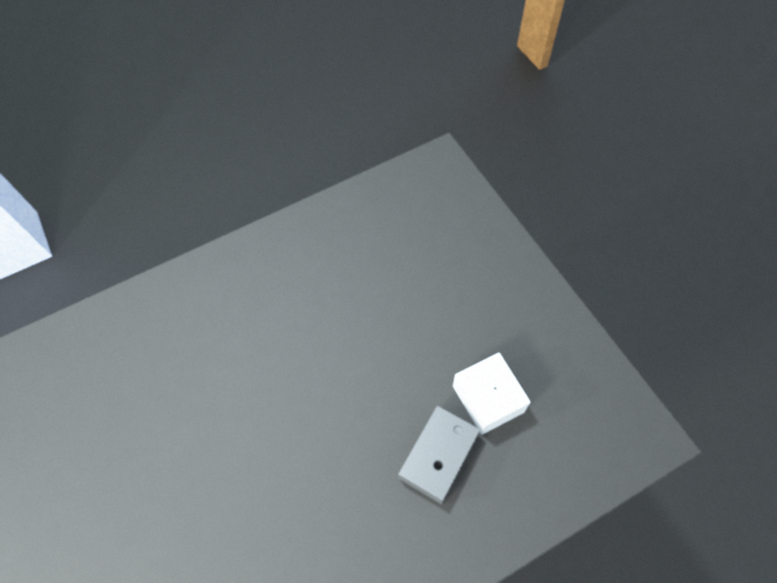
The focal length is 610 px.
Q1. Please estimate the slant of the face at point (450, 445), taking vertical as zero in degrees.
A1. 90 degrees

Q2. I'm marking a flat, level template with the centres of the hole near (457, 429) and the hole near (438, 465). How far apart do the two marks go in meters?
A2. 0.06 m

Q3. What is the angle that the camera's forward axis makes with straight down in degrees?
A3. 27 degrees

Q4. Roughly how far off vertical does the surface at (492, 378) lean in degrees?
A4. 90 degrees

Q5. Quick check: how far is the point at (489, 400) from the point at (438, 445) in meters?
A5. 0.10 m

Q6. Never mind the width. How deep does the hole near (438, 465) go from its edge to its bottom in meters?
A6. 0.03 m

